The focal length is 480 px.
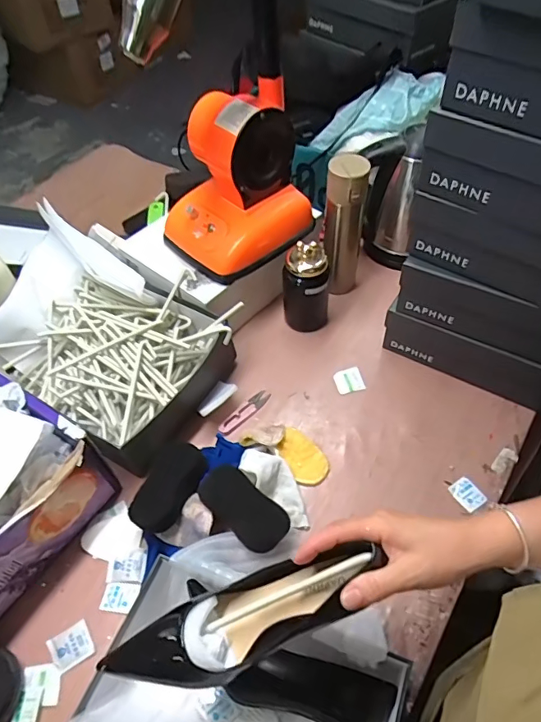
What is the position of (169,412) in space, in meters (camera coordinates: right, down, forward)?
(-0.145, 0.077, 0.693)

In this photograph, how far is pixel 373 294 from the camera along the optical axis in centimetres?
89.3

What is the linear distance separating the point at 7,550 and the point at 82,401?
0.817 ft

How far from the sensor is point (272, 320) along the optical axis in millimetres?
856

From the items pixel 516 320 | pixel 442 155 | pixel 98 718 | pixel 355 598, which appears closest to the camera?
pixel 355 598

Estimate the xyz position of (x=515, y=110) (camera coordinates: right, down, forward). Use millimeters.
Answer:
(237, -240, 476)

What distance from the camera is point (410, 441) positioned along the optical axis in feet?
2.310

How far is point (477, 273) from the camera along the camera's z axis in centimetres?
61.9

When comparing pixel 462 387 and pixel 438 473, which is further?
pixel 462 387

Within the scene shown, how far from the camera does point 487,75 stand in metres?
0.465

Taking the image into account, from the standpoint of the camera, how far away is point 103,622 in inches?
22.80

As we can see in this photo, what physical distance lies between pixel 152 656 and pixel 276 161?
666 millimetres

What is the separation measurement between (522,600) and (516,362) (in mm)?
443

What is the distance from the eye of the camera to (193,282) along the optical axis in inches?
30.71

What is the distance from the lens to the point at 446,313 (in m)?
0.687

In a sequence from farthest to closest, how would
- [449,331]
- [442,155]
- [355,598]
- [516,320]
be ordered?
[449,331], [516,320], [442,155], [355,598]

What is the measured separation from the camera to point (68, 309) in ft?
2.612

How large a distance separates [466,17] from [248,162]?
0.353m

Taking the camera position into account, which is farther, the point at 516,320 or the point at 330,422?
the point at 330,422

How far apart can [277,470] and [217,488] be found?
0.086 metres

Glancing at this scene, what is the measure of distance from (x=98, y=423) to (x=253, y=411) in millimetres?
234

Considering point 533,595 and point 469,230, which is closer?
point 533,595

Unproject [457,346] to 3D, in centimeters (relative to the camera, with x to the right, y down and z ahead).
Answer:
(28.4, -1.9, 71.7)
